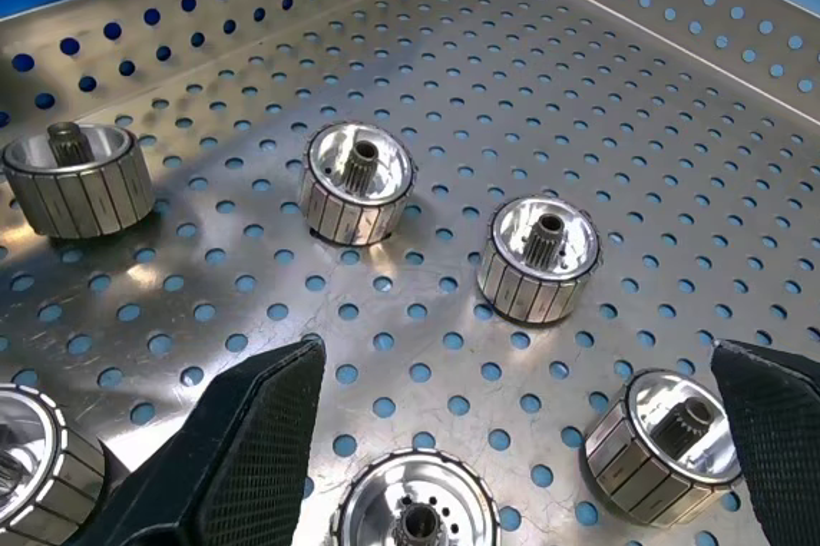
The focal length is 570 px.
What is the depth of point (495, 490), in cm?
15.6
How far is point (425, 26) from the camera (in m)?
0.274
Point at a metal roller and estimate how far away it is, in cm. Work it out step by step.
Position in the image: (80, 185)
Edge pixels: (56, 123), (102, 234)
Size in pixels = √((102 - 56)² + (234 - 123)²) = 120 px
Real size ≈ 3.4 cm
Distance = focal length · real size / size in pixels = 570 · 3.4 / 120 = 16.1 cm
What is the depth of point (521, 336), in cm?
18.6
